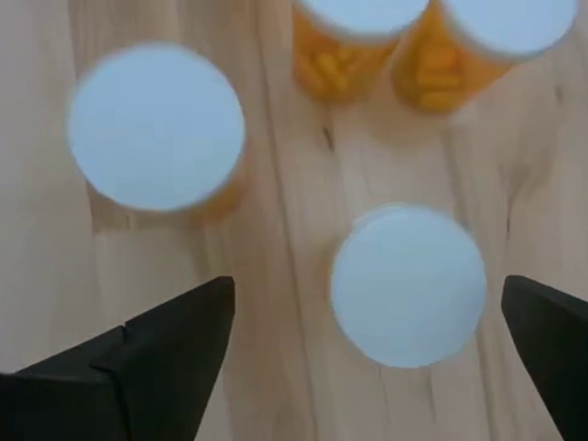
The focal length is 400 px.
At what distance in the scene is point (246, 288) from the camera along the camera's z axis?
171mm

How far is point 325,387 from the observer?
0.169 m

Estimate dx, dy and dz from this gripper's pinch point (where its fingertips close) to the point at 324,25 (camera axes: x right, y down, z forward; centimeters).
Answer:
(-1.2, -7.6, 0.7)

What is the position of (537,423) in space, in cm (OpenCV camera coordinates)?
(11.2, 9.4, 17.1)

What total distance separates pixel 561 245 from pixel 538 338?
0.120 meters

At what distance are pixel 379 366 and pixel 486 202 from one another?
0.295 ft

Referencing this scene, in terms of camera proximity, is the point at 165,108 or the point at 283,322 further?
the point at 283,322

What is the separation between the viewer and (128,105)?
0.107 m

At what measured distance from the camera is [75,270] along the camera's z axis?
6.63 inches

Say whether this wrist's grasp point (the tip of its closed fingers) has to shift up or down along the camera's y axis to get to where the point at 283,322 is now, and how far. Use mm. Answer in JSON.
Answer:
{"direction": "down", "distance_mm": 25}

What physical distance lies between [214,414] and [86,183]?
109 millimetres

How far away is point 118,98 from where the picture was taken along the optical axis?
0.107 metres

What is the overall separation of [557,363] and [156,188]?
102 mm

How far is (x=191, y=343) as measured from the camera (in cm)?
8.3

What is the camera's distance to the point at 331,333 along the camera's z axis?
0.560 ft

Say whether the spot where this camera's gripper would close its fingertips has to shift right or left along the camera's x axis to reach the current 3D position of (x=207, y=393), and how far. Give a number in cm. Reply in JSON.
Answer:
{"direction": "left", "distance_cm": 4.0}

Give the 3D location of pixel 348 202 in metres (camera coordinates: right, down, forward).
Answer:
(0.024, -0.008, 0.175)

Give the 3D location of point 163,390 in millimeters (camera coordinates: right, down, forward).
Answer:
(-23, 31, 74)

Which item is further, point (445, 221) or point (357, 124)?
point (357, 124)

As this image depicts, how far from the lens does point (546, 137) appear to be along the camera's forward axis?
0.596 feet

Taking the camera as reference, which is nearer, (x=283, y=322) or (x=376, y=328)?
(x=376, y=328)

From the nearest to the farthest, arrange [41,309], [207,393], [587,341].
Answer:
[587,341] → [207,393] → [41,309]

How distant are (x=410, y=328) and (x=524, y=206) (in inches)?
4.48

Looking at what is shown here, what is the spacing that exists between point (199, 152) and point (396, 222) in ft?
0.182

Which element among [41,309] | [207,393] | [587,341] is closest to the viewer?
[587,341]

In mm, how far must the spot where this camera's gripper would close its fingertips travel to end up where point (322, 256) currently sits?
66

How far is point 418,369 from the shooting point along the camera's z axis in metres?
0.171
